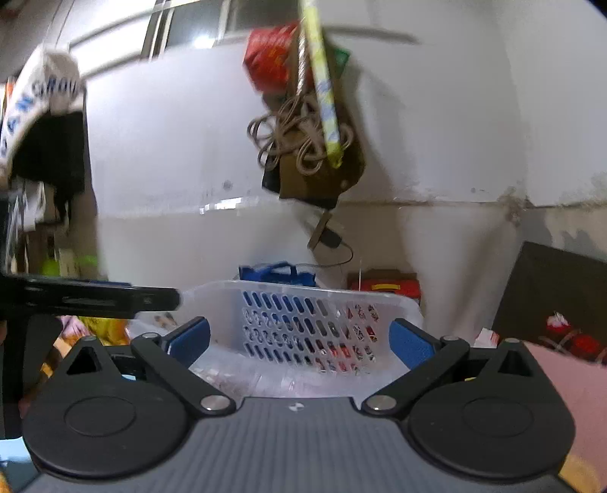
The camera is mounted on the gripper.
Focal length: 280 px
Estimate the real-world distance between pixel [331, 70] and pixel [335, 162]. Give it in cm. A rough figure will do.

Looks like 27 centimeters.

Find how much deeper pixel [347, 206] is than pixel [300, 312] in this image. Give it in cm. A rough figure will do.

Looks like 59 centimeters.

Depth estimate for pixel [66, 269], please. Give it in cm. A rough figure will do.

It's roughly 87 centimeters from the lens.

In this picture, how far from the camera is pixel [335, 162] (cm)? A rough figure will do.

Roughly 67 centimeters from the viewpoint.

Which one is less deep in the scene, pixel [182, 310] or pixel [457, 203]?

Pixel [182, 310], by the look of it.

